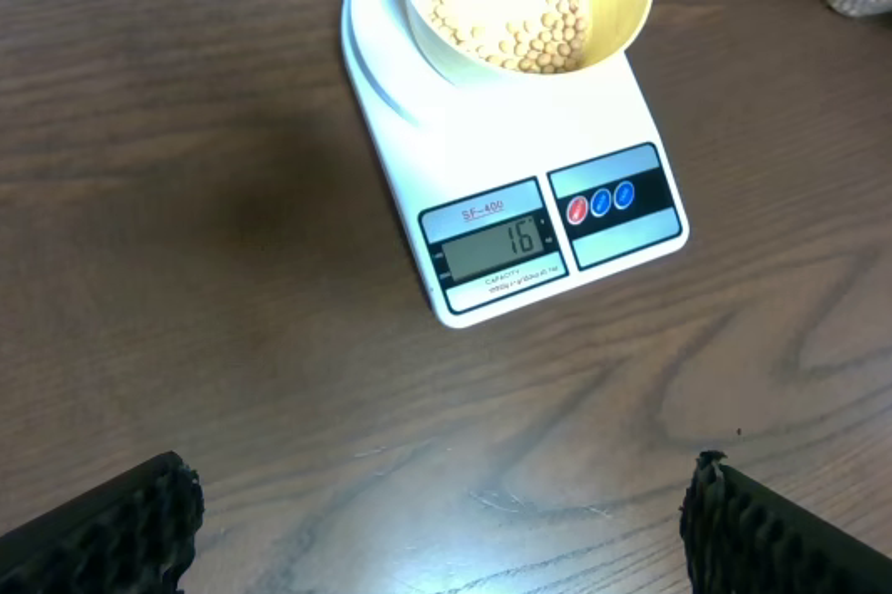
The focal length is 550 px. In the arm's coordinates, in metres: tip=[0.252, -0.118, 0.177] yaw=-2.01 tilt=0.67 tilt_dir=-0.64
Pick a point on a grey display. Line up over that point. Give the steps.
Grey display: at (492, 251)
Spot straight below the gripper: (388, 440)
Gap right in the image ≈ 0.049 m
Gap up in the image ≈ 0.096 m
Image right, in the arm's axes = (cos(yaw), sin(yaw)) = (cos(-2.01), sin(-2.01)) = (-0.425, -0.905)
Image up, in the arm's axes = (-sin(yaw), cos(yaw)) = (0.905, -0.425)
Move = gap right · image right + gap up · image up = 0.049 · (-0.425, -0.905) + 0.096 · (0.905, -0.425) = (0.066, -0.085) m
Target = tip + move = (0.252, -0.118) + (0.066, -0.085) = (0.318, -0.203) m
Distance to move = √(0.066² + (-0.085)²) = 0.108 m
Lined up before moving (within 0.02 m)? 0.108 ≥ 0.02, so no
